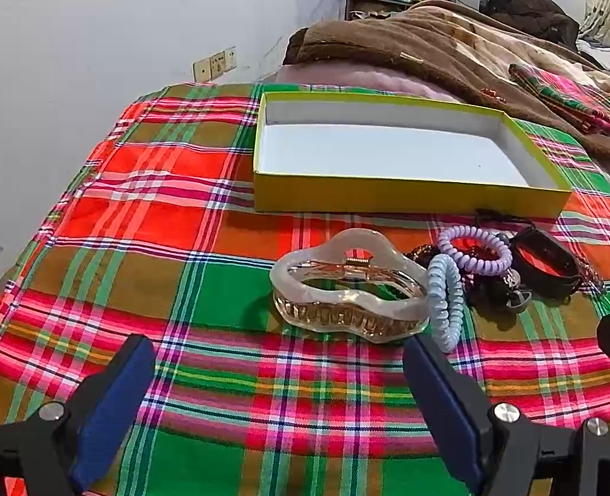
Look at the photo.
For the surface at (338, 11) and the surface at (220, 377), whose distance to the camera is larger?

The surface at (338, 11)

For the surface at (483, 335) and the surface at (565, 227), whose distance to the camera is larger?

The surface at (565, 227)

For the surface at (1, 366) and the surface at (318, 53), whose distance to the camera is larger?

The surface at (318, 53)

